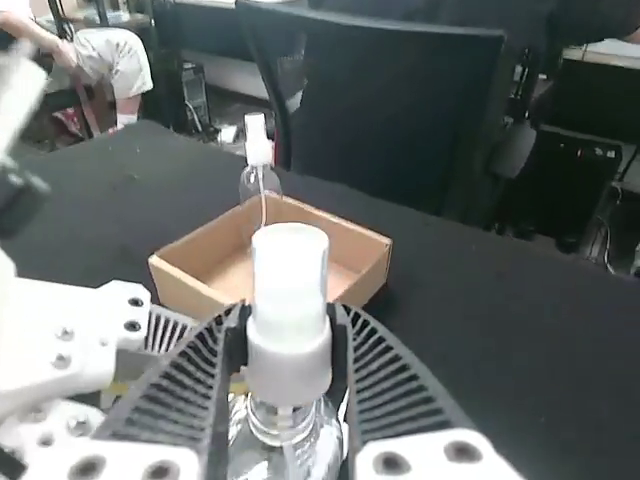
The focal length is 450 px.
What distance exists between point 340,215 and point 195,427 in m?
0.441

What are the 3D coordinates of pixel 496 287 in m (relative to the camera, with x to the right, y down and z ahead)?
(0.172, 0.049, 0.425)

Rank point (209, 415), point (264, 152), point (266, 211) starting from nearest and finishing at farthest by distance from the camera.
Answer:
point (209, 415) < point (264, 152) < point (266, 211)

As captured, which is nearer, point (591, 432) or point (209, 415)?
point (209, 415)

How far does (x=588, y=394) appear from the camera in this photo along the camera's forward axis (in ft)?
1.100

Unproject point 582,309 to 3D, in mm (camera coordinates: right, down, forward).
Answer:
(239, 66, 404)

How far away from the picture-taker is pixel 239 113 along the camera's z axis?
7.789ft

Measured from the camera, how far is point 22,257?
1.500ft

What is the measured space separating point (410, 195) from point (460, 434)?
28.13 inches

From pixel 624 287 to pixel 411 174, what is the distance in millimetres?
378

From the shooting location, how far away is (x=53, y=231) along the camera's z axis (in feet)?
1.615

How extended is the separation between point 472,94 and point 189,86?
182.7cm

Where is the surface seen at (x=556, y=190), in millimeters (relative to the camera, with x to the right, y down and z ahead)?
(719, -132, 1343)

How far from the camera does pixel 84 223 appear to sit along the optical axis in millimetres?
504

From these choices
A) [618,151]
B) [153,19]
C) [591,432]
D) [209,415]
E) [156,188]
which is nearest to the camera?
[209,415]

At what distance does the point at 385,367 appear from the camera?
0.333 feet

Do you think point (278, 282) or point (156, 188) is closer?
point (278, 282)

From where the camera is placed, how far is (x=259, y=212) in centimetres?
47.0

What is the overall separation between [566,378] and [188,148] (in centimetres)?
53.0

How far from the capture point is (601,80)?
4.032ft

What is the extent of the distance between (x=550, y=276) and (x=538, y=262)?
0.067 ft

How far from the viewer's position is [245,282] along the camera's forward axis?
0.431 meters

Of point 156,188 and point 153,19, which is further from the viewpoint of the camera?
point 153,19
